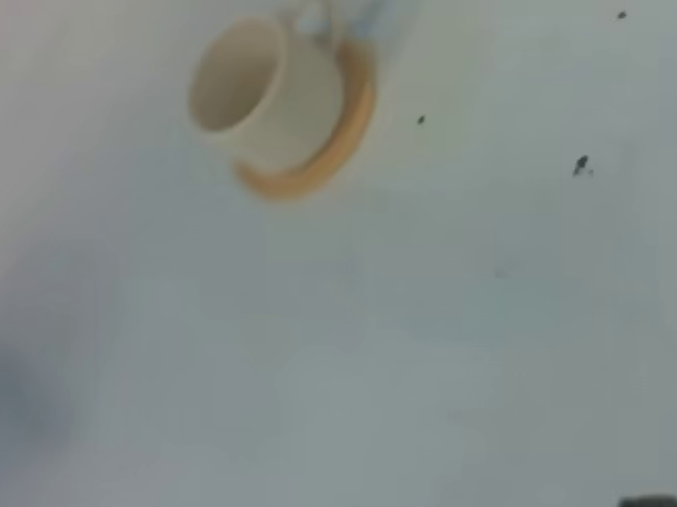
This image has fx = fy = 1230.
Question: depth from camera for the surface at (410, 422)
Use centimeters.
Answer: 44.5

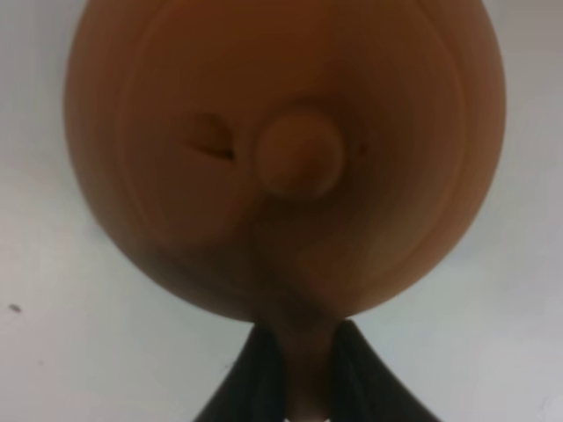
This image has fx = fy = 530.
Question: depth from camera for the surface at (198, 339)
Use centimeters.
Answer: 16.8

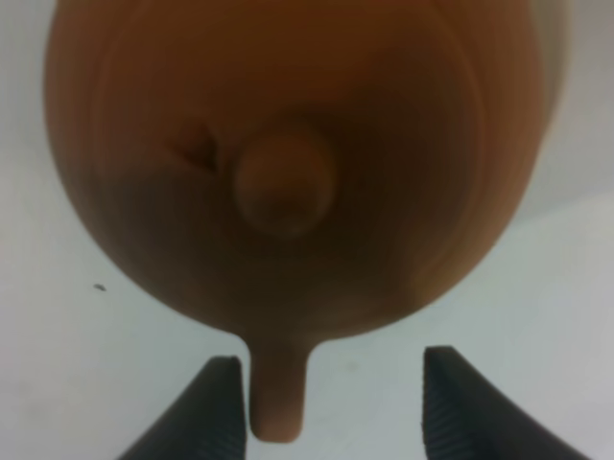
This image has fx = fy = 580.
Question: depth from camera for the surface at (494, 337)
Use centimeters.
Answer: 17.8

